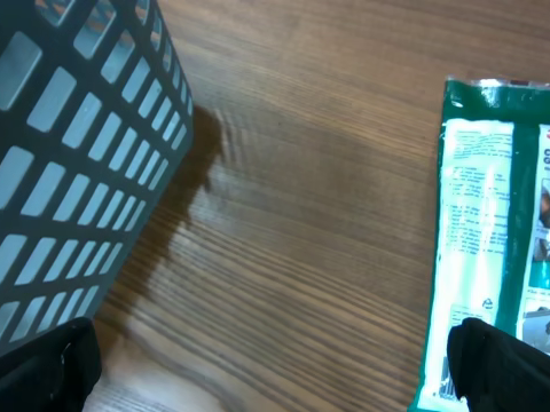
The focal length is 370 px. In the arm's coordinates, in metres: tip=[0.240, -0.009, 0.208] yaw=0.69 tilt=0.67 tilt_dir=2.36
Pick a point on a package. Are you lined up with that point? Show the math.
Package: at (528, 136)
Going straight down, the gripper lands at: (298, 302)
Error right in the picture ≈ 0.190 m
Error up in the picture ≈ 0.134 m
Picture right, in the arm's axes = (cos(yaw), sin(yaw)) = (cos(0.69), sin(0.69)) = (0.771, 0.637)
Picture up, in the arm's axes = (-sin(yaw), cos(yaw)) = (-0.637, 0.771)
Move = error right * picture right + error up * picture up = 0.190 * (0.771, 0.637) + 0.134 * (-0.637, 0.771) = (0.061, 0.224) m
Goal = tip + move = (0.240, -0.009) + (0.061, 0.224) = (0.301, 0.215) m
Distance to move = sqrt(0.061^2 + 0.224^2) = 0.232 m
Lined up (within 0.02 m)? 0.232 >= 0.02, so no
